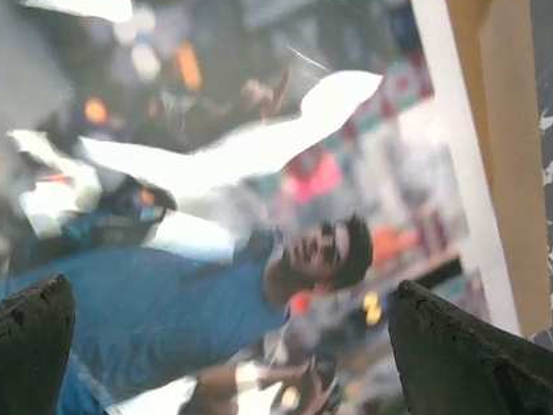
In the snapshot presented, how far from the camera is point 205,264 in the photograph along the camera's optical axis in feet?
0.89

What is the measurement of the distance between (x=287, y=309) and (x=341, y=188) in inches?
2.67

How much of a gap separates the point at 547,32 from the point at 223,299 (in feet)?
0.70

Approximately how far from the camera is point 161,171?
0.832 feet

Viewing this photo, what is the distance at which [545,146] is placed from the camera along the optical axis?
0.32 m

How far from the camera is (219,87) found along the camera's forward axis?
252 mm

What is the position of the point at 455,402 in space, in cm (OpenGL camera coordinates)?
(3.3, -3.6, -10.6)

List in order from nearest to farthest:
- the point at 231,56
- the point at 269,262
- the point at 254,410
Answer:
the point at 231,56, the point at 269,262, the point at 254,410

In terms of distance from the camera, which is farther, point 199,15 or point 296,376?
point 296,376

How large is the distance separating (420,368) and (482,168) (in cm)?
20.6

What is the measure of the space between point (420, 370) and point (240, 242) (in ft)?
0.52

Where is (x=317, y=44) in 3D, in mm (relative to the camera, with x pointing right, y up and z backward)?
(18, 74, -262)

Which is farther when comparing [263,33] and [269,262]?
[269,262]

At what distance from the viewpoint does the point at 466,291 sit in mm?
326

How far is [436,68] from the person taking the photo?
0.933 ft

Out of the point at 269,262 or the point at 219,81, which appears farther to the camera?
the point at 269,262

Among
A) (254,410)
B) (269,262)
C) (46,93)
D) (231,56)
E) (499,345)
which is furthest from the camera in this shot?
(254,410)

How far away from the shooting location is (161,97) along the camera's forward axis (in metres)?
0.24

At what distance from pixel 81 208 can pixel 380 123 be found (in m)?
0.15

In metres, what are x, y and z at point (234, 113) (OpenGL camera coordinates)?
(-0.019, 0.042, -0.257)

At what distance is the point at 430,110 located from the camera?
28.9 centimetres

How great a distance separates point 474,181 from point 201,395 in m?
0.18

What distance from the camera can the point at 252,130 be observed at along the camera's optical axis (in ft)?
0.86
